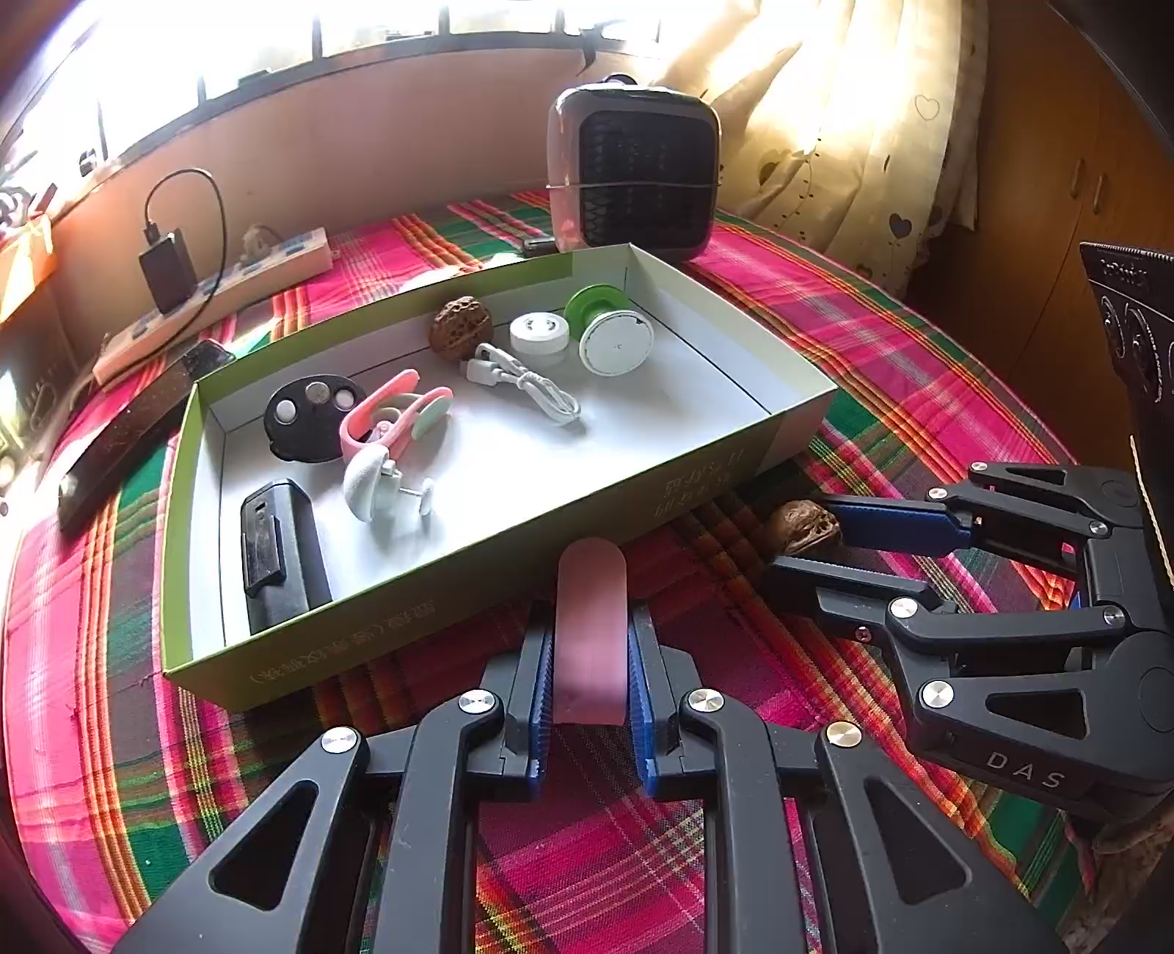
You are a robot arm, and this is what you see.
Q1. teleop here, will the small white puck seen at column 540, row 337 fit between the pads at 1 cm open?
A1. No.

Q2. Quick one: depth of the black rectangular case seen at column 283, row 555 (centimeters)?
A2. 11.2 cm.

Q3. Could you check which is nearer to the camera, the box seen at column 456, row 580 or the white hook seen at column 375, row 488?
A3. That's the box.

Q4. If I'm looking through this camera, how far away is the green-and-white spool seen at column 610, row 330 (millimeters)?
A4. 181 mm or so.

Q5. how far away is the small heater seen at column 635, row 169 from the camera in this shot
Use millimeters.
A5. Close to 229 mm.

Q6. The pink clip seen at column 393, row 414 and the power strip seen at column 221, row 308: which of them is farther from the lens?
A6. Farther: the power strip

